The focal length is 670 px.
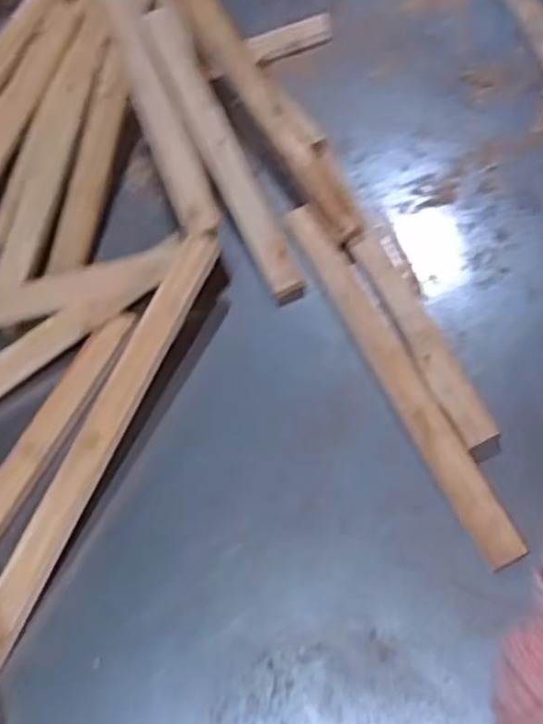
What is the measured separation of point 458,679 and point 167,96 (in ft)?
2.49

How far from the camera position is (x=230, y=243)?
802 mm

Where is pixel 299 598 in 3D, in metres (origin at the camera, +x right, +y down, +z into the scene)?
(0.033, 0.221, 0.618)

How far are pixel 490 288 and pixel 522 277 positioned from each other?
0.04 m

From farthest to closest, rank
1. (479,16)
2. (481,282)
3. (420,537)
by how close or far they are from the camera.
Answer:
(479,16)
(481,282)
(420,537)

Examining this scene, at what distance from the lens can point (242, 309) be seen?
2.563 ft

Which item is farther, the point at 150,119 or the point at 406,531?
the point at 150,119

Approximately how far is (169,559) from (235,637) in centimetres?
10.1

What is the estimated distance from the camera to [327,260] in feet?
2.54

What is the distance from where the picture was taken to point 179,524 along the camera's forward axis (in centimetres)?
68.7

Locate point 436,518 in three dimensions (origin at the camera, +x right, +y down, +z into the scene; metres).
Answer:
(0.162, 0.151, 0.615)

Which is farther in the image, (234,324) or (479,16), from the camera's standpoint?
(479,16)

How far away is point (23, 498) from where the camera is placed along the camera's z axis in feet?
2.38

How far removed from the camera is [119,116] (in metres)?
0.92

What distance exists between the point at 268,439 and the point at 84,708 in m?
0.29

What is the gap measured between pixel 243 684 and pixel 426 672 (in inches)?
6.40

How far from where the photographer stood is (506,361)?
2.151 ft

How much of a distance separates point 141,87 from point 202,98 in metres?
0.08

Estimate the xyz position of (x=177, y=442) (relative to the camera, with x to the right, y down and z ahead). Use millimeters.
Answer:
(-88, 88, 739)

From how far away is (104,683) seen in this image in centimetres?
63.8

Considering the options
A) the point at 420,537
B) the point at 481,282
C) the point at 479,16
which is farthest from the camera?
the point at 479,16

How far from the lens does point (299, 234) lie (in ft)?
2.63
